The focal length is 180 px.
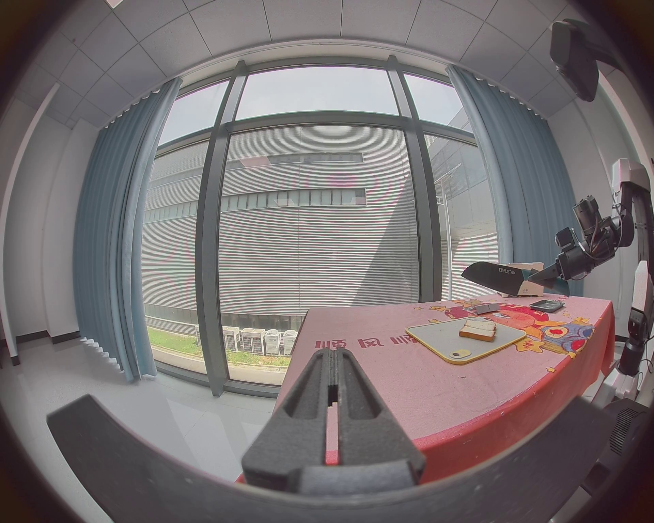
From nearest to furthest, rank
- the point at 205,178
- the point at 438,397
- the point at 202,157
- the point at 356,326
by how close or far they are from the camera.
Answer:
1. the point at 438,397
2. the point at 356,326
3. the point at 205,178
4. the point at 202,157

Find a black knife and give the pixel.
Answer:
[497, 275]

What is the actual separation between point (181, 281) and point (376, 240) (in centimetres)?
143.9

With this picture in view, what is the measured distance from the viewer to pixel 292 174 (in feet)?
3.706

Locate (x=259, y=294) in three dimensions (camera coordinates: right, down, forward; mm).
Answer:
(-448, 222, 1132)

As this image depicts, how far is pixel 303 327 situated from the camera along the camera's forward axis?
1.547 ft

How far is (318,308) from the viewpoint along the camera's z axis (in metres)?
0.670

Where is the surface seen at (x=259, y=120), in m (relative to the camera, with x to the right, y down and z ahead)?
(-0.502, -1.047, 1.056)

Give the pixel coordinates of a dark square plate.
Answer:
(547, 305)

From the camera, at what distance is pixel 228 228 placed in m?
1.132

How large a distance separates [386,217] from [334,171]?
0.469 meters

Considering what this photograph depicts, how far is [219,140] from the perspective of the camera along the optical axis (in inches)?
40.03

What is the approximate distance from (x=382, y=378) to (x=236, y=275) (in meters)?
1.141

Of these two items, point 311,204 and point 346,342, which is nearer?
point 346,342

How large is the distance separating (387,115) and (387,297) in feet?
4.413

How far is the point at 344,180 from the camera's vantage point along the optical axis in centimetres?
113.2

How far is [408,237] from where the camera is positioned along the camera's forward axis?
3.725 feet

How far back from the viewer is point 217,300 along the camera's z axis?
1.105 meters
